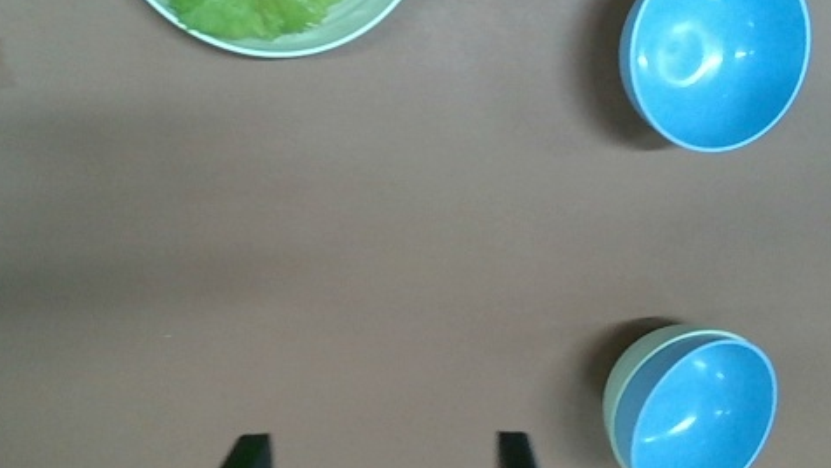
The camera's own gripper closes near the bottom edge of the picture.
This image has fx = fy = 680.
The horizontal offset in the image from the tool tip to the green bowl at column 611, row 404 is 14.7 cm right.
Projected onto the approach axis, the distance from the fingertips to the green bowl at column 611, row 404 comes to 33.3 cm.
